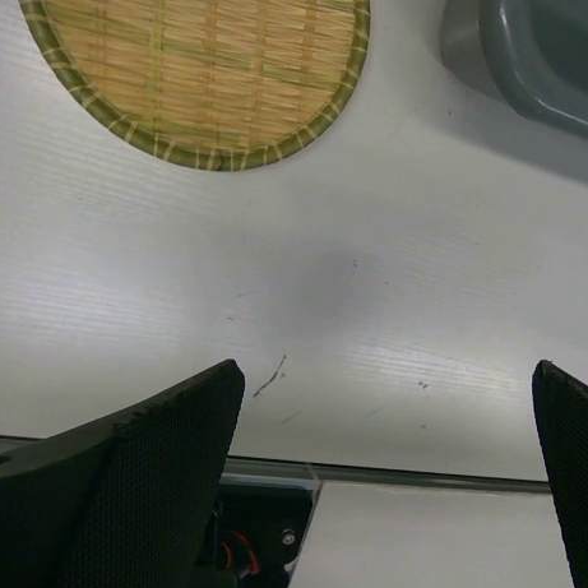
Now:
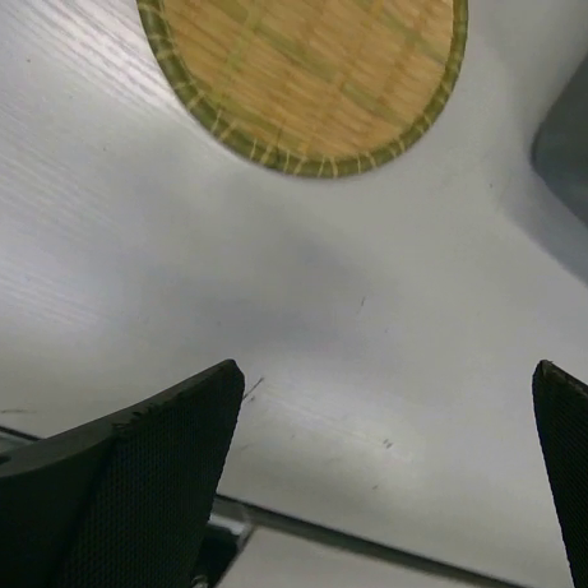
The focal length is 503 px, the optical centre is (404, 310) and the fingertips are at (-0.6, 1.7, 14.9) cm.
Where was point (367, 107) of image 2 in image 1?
[292, 81]
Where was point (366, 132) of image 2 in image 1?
[298, 105]
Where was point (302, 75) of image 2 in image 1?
[220, 73]
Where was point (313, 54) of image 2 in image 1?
[223, 49]
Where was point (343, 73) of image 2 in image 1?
[258, 56]
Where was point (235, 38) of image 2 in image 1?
[146, 62]
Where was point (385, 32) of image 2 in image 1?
[284, 1]
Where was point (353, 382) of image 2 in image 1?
[371, 338]
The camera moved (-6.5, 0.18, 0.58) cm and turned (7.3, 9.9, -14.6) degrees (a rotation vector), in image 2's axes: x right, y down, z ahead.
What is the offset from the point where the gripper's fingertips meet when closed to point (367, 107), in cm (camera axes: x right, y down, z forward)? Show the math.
In image 1: (292, 81)
Lens distortion: small
With the camera's turn undone = (292, 81) rotated by (-7.3, -9.9, 14.6) degrees = (260, 115)
Shift in x = 260 - 367 = -107 px
Pixels from centre = 260 - 404 = -144 px
Depth = (focal length * move right - pixels from centre * move ahead) / shift = (503 * (-6.5) - (-144) * 0.58) / (-107) = (-3269.5 - (-83.52)) / (-107) = -3185.98 / (-107) = 29.8 cm
Right of the camera = (x - centre x) * depth / focal length = (367 - 404) * 29.8 / 503 = -2.2 cm
Down from the camera = (y - centre y) * depth / focal length = (107 - 310) * 29.8 / 503 = -12.0 cm
From the fingertips = (right, down, depth) - fingertips = (-2.2, -12.0, 29.8) - (-0.6, 1.7, 14.9) = (-1.6, -13.7, 14.9) cm
Between the fingers? no
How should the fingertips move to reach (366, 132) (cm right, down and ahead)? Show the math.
In image 1: (298, 105)
Lens distortion: small
With the camera's turn undone = (298, 105) rotated by (-7.3, -9.9, 14.6) degrees = (259, 138)
Shift in x = 259 - 366 = -107 px
Pixels from centre = 259 - 404 = -145 px
Depth = (focal length * move right - pixels from centre * move ahead) / shift = (503 * (-6.5) - (-145) * 0.58) / (-107) = (-3269.5 - (-84.1)) / (-107) = -3185.4 / (-107) = 29.8 cm
Right of the camera ~ -2.3 cm
Down from the camera ~ -10.7 cm
From the fingertips = (right, down, depth) - fingertips = (-2.3, -10.7, 29.8) - (-0.6, 1.7, 14.9) = (-1.7, -12.4, 14.9) cm
Between the fingers? no
